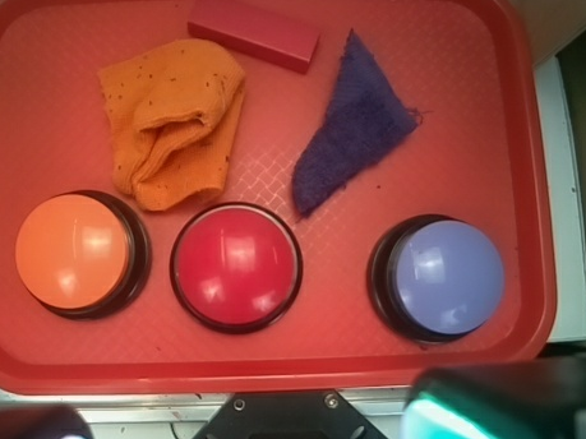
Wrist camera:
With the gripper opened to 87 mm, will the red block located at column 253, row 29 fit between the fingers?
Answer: Yes.
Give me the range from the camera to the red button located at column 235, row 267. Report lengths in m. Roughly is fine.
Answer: 0.28 m or so.
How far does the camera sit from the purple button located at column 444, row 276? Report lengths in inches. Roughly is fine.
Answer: It's about 11 in away.
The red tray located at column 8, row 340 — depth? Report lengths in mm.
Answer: The camera is 304 mm from the red tray located at column 8, row 340.
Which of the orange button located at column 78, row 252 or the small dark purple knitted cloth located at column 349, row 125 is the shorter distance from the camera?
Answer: The orange button is closest.
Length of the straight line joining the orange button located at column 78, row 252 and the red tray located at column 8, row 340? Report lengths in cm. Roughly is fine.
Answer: Roughly 10 cm.
